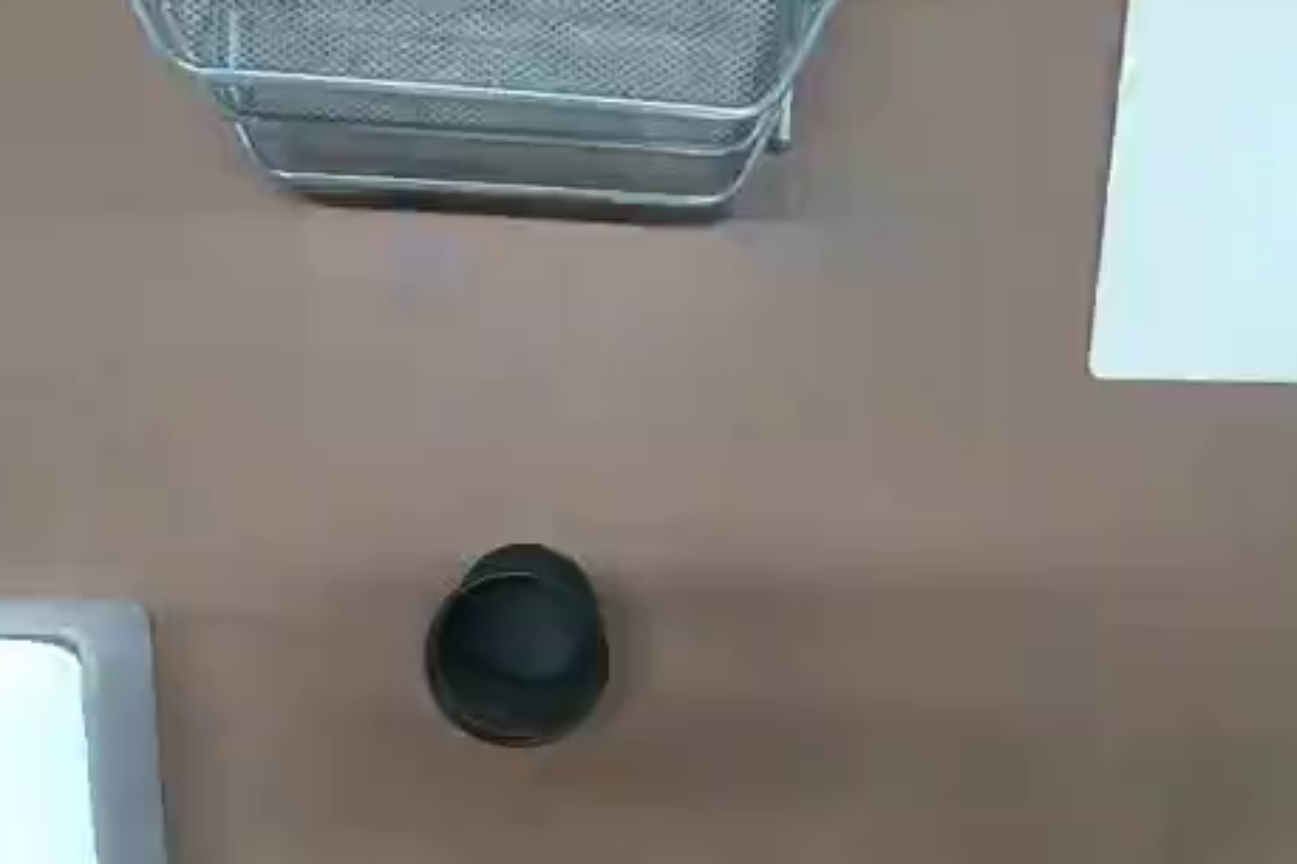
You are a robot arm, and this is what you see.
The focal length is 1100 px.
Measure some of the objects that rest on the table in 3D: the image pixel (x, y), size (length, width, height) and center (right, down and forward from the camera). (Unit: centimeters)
black cup: [516, 655], [9.2, 8.9, 8.9], [-6.8, 10.6, 57.3] cm

